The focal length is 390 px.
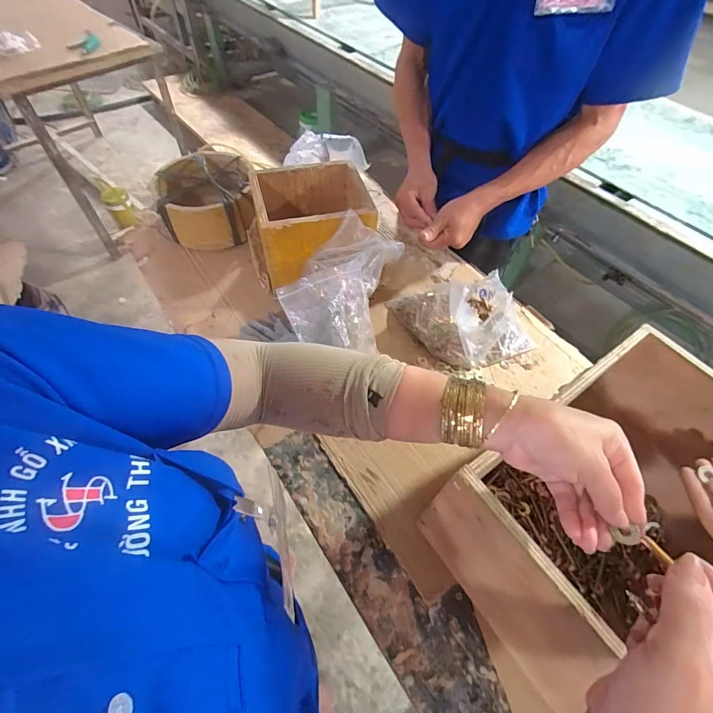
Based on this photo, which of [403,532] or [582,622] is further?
[403,532]

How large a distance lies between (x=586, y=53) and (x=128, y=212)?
2188mm

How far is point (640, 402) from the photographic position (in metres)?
0.525

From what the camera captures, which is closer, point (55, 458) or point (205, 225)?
point (55, 458)

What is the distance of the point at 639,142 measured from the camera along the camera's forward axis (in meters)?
1.624

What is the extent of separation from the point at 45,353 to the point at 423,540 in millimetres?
504

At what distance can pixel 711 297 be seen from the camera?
125.5 cm

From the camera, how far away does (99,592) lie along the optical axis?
0.587 ft

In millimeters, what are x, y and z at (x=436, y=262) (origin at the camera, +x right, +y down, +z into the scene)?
(183, -216, 887)

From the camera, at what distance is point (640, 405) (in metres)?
0.527

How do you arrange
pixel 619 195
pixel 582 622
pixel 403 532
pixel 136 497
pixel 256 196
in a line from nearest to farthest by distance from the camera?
pixel 136 497
pixel 582 622
pixel 403 532
pixel 256 196
pixel 619 195

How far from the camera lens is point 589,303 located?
1851 mm

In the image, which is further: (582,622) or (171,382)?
(582,622)

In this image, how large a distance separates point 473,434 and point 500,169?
662mm

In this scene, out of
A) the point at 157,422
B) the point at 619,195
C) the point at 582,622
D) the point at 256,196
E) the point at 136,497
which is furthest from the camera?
the point at 619,195

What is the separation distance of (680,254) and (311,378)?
1508mm

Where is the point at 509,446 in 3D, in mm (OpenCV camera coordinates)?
(116, 68, 292)

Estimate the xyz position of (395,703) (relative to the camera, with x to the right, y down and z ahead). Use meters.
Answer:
(0.109, 0.962, 1.071)

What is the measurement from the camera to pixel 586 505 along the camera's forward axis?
29.5 centimetres

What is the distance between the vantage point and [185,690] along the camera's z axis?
0.183 metres

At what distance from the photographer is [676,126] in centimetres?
169.4

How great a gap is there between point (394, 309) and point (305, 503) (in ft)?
1.331

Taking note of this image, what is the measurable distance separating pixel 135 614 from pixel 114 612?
0.033ft
